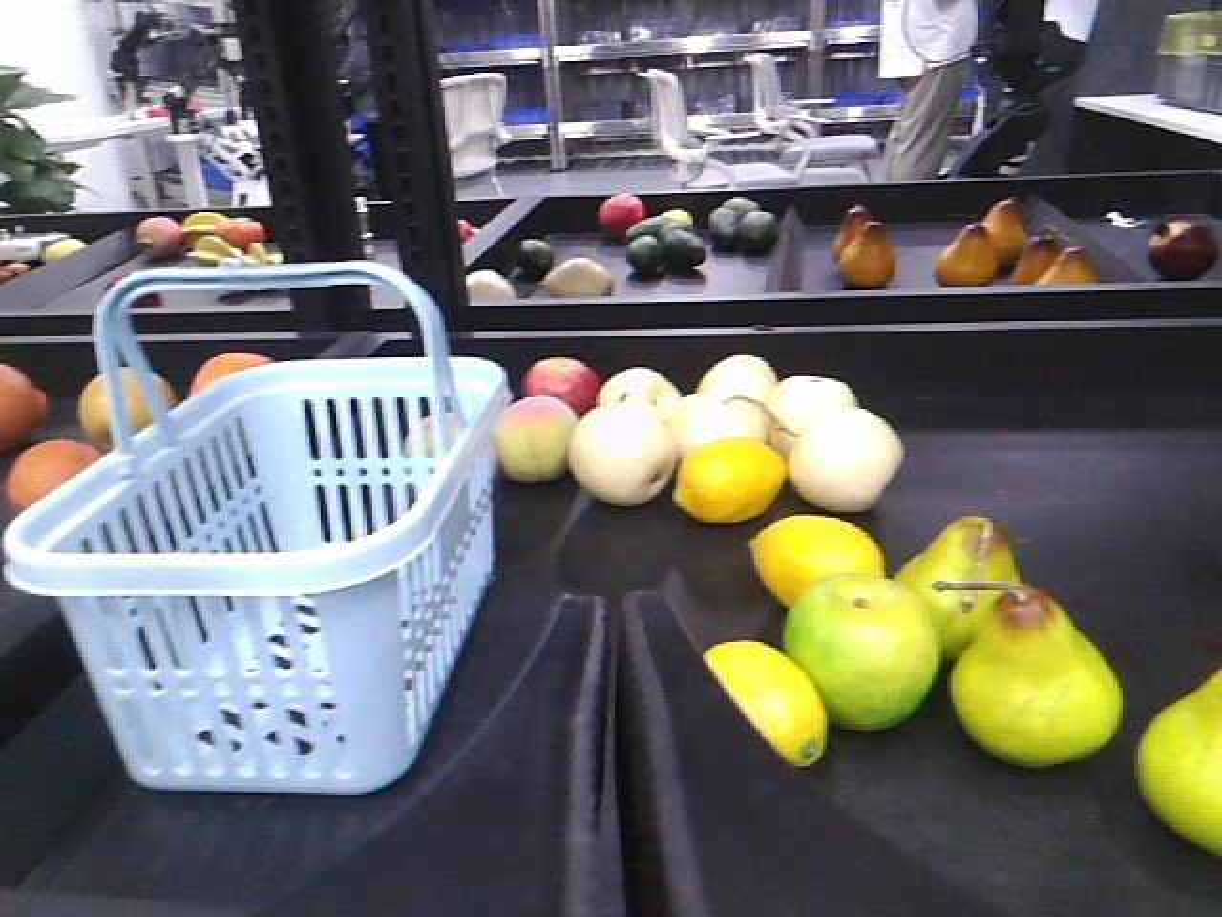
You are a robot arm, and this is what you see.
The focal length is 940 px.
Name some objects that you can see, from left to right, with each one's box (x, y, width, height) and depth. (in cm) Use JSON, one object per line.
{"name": "light blue plastic basket", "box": [4, 262, 506, 531], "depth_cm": 40.0}
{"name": "orange fruit", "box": [6, 439, 97, 71], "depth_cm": 76.2}
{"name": "red apple", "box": [523, 355, 78, 61], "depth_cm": 87.6}
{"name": "yellow lemon", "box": [674, 437, 113, 86], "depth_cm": 70.0}
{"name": "yellow lemon", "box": [705, 640, 124, 126], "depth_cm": 46.7}
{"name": "yellow lemon", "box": [748, 514, 138, 94], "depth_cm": 59.1}
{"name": "white round fruit", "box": [789, 407, 114, 105], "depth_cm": 70.1}
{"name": "brown pear", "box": [832, 204, 42, 56], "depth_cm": 135.3}
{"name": "brown pear", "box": [838, 220, 59, 68], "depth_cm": 127.7}
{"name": "green pear", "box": [895, 516, 127, 145], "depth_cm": 53.0}
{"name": "brown pear", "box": [934, 222, 65, 65], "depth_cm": 123.7}
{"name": "green pear", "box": [941, 581, 182, 187], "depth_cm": 45.4}
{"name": "brown pear", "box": [981, 197, 46, 72], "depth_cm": 132.8}
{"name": "brown pear", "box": [1010, 233, 55, 52], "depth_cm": 113.4}
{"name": "brown pear", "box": [1035, 246, 65, 39], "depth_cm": 108.1}
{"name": "green pear", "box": [1136, 671, 86, 185], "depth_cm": 41.7}
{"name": "red apple", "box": [1148, 218, 72, 63], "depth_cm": 119.7}

